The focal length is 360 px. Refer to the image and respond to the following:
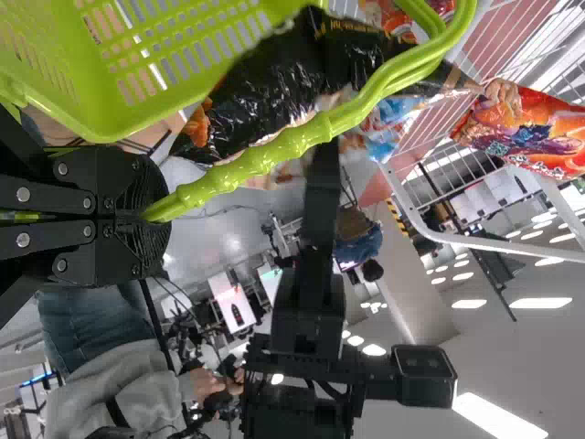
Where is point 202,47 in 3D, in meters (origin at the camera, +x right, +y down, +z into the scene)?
(-0.084, -0.159, 0.336)

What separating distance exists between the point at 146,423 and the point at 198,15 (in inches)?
40.37

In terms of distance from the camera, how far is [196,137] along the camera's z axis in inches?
7.74

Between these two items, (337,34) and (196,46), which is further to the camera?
(196,46)

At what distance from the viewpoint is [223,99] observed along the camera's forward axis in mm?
194

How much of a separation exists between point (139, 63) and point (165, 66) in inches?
0.93

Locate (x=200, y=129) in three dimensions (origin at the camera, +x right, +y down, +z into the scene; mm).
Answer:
(-50, -47, 196)

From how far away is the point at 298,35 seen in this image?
0.644ft

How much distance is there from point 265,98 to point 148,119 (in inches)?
6.86

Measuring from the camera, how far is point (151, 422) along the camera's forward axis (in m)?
0.969

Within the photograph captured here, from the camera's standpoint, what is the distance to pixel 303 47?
194 mm

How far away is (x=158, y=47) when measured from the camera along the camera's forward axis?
32.9cm

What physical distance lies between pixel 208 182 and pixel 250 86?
0.069m

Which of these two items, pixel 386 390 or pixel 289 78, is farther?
pixel 386 390

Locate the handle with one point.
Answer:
(265, 164)

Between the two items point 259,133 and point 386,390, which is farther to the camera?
point 386,390

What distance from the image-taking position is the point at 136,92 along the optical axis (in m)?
0.332

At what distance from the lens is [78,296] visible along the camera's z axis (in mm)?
1002
